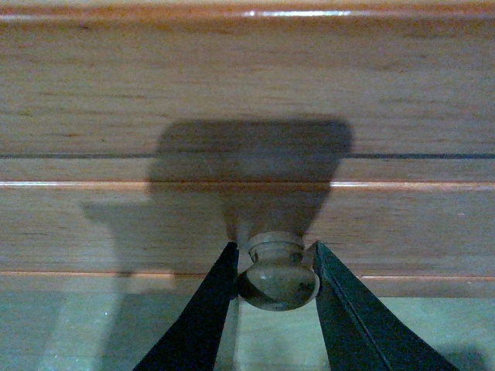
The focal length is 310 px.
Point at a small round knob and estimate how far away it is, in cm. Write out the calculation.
Position in the image: (278, 279)
Edges: (278, 231), (278, 311)
Size in the image = 311 - 231 = 80 px
Physical size ≈ 2.2 cm
Depth = focal length × physical size / size in the image = 310 × 2.2 / 80 = 8.5 cm
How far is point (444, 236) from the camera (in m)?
0.092
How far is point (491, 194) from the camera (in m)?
0.074
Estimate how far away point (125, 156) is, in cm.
6.6
